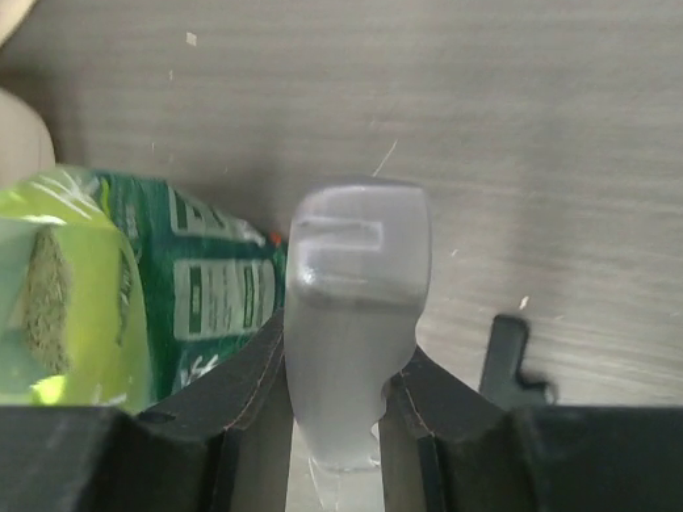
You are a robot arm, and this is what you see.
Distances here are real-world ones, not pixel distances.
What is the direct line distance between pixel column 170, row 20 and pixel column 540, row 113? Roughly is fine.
29 cm.
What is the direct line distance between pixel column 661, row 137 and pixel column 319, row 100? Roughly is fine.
20 cm.
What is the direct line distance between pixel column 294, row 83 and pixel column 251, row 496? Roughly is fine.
32 cm.
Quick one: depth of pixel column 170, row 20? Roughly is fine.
40 cm.
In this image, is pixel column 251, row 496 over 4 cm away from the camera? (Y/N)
Y.
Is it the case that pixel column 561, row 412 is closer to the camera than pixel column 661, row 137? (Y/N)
Y.
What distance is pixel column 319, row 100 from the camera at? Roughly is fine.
35 cm.
